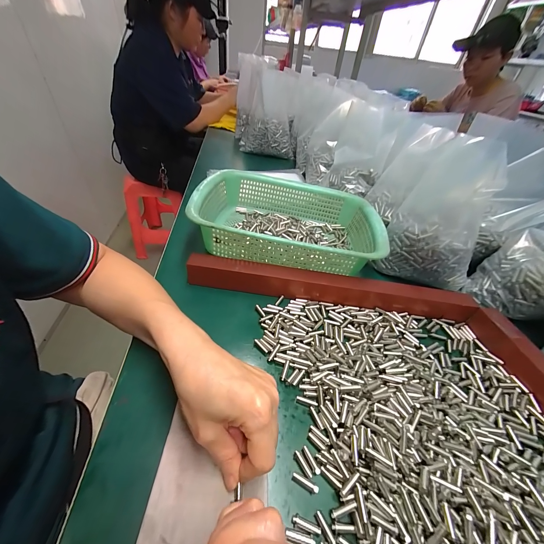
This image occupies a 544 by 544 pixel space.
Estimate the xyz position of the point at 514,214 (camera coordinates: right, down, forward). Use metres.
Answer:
(0.372, -0.089, 0.379)

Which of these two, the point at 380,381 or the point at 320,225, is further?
the point at 320,225

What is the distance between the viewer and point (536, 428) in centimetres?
25.1

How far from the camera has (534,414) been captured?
10.21 inches

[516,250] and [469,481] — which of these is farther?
[516,250]

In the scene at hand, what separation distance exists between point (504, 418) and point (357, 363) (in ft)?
0.509

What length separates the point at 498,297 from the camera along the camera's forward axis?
36.7 centimetres

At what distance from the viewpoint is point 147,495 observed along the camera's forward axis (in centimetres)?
18.2

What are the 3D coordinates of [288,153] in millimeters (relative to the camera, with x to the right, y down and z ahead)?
(55, -399, 832)

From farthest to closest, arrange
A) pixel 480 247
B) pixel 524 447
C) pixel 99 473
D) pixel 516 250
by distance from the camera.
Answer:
pixel 480 247, pixel 516 250, pixel 524 447, pixel 99 473

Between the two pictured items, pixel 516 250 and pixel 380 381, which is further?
pixel 516 250

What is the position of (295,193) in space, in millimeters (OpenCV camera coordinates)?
(48, -157, 495)

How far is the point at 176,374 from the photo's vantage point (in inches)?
7.47

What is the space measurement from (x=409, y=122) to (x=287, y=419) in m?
0.560

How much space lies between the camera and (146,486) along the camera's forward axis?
0.187 metres

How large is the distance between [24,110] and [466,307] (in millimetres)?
1780

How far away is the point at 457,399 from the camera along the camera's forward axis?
266 mm

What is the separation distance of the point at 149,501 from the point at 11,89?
1.683m

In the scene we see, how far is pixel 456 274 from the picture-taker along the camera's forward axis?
378 millimetres

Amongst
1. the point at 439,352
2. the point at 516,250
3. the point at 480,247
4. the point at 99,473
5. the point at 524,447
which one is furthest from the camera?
the point at 480,247

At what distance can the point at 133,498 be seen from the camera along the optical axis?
0.180m

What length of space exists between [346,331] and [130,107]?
1177 millimetres

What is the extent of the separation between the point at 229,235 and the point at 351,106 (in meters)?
0.436
